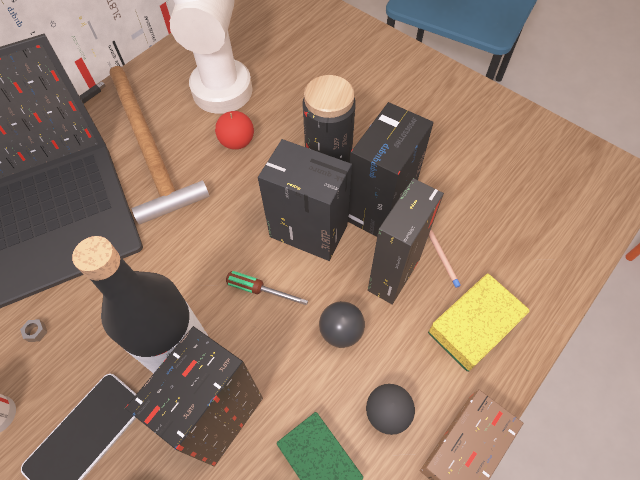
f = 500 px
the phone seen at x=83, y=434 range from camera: 59.7 centimeters.
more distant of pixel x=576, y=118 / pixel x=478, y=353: Pixel x=576, y=118.
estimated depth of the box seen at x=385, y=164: 59.3 centimeters.
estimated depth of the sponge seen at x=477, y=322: 63.0 centimeters.
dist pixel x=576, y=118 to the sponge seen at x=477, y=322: 175.4 centimeters.
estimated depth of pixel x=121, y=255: 70.9 centimeters.
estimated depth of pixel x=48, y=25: 87.4 centimeters.
